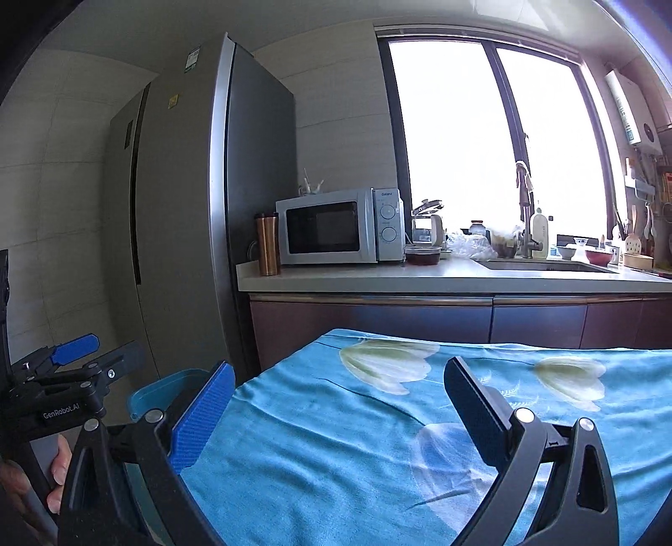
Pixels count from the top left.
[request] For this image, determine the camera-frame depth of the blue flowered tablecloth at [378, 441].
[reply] Around 22.7 centimeters.
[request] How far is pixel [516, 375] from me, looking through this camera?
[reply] Depth: 28.8 centimeters.
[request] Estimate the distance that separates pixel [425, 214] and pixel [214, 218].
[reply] Estimated: 82.3 centimeters.
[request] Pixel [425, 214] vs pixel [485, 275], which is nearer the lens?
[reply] Pixel [485, 275] is closer.
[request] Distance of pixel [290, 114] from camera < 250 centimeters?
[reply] Yep.
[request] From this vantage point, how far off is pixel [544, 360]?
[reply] The camera is 28.8 centimeters from pixel [544, 360].
